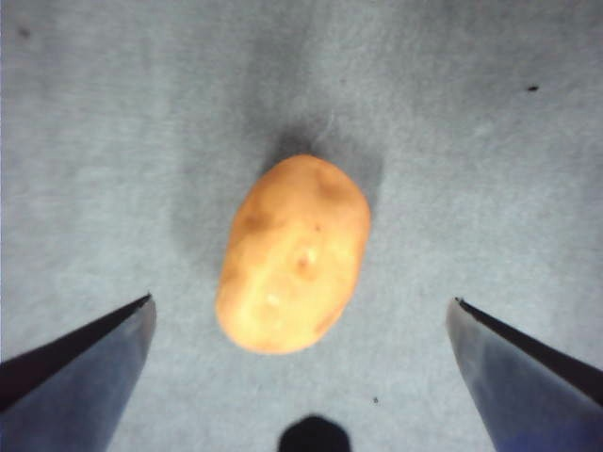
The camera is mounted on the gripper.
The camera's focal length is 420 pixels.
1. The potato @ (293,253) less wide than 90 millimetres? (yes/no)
yes
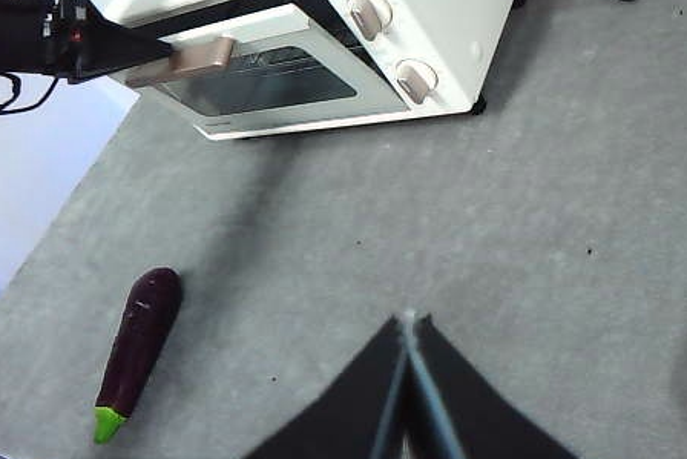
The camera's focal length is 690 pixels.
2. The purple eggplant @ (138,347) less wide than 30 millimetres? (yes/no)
no
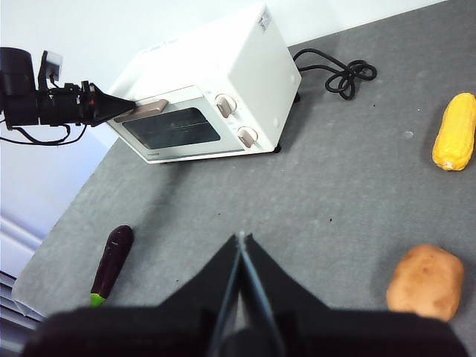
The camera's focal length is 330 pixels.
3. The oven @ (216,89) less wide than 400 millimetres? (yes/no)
yes
